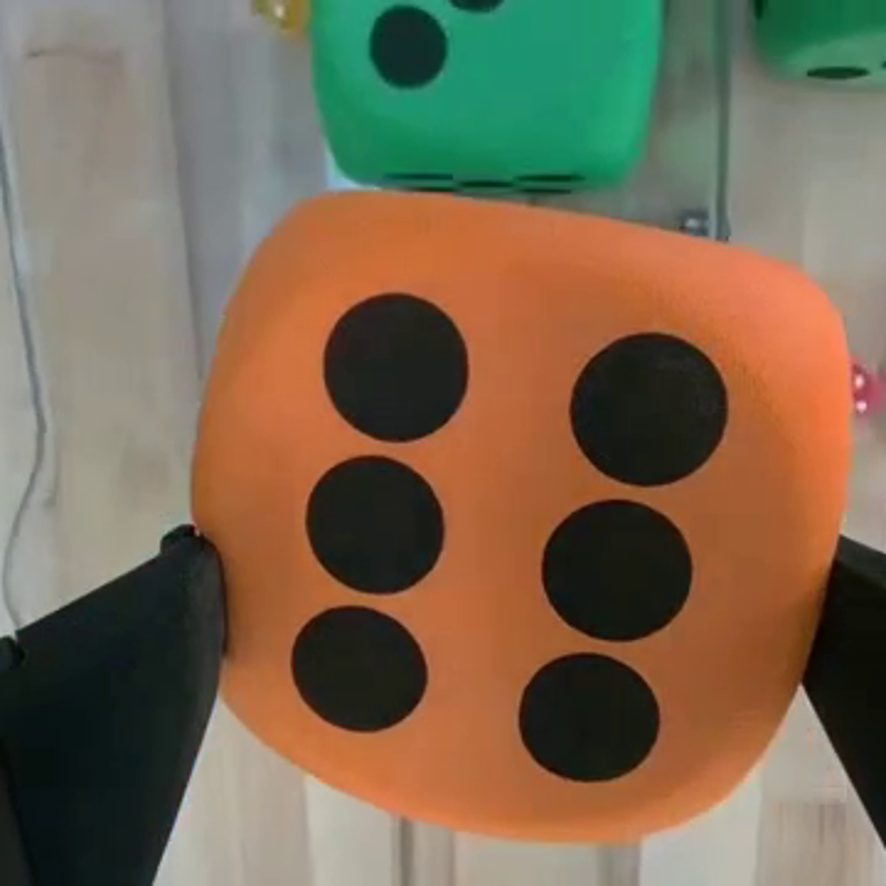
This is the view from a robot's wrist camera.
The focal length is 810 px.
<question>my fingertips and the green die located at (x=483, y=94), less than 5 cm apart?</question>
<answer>No.</answer>
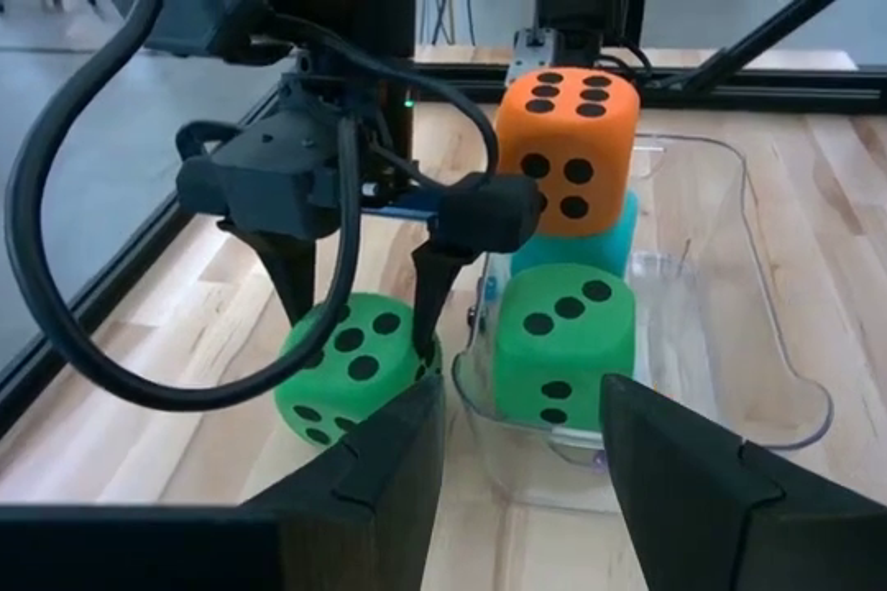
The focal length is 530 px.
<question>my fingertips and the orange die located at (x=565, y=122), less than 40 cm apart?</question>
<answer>Yes.</answer>
